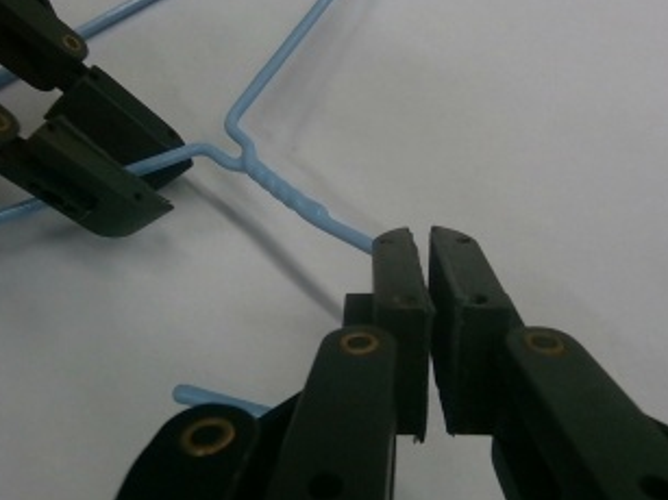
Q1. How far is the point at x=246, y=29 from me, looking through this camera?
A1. ~8 inches.

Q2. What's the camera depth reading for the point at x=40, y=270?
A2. ~7 inches.

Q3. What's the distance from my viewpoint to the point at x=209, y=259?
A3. ~6 inches.

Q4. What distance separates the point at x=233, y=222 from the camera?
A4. ~7 inches.

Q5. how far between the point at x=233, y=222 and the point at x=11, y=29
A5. ~3 inches.

